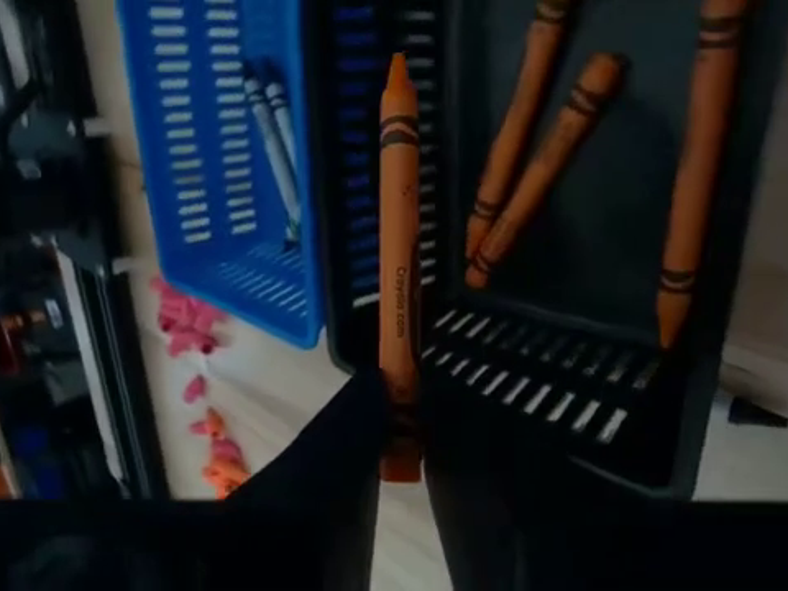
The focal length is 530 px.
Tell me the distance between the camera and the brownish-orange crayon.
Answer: 10.7 cm
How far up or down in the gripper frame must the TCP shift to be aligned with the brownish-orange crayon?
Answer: 2.9 cm up
